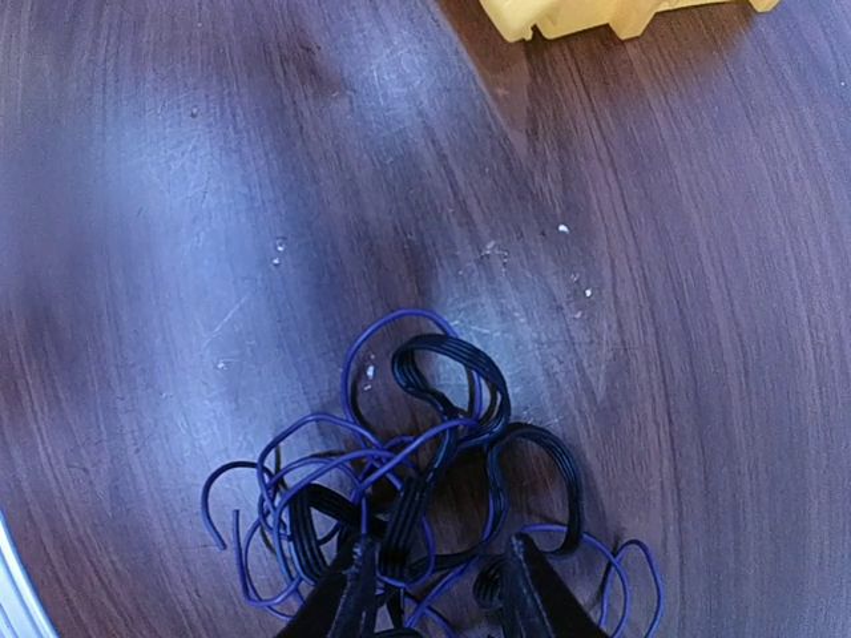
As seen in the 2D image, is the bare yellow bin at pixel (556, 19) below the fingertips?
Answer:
No.
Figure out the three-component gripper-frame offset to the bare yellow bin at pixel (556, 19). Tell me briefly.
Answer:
Shift 4.0 cm right, 12.8 cm up and 9.2 cm forward.
